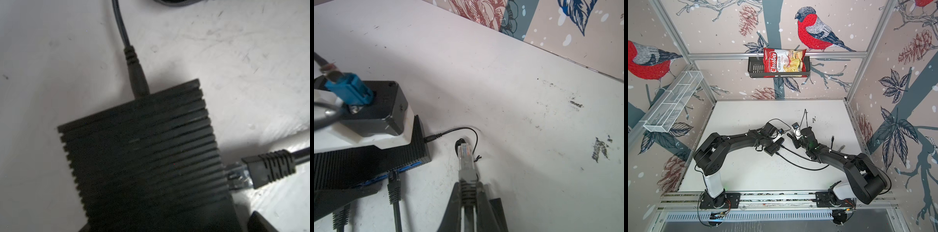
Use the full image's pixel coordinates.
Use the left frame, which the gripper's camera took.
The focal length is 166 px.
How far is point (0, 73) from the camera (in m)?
0.10
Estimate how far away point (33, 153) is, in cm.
10.3
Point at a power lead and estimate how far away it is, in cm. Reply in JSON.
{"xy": [134, 75], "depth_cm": 8.4}
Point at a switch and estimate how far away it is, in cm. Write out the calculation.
Location: (145, 160)
Endpoints: (86, 215), (226, 175)
Size in the image = √((226 − 86)² + (215 − 175)²) = 146 px
Real size ≈ 6.4 cm
Distance = focal length × real size / size in the image = 166 × 6.4 / 146 = 7.3 cm
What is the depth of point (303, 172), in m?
0.10
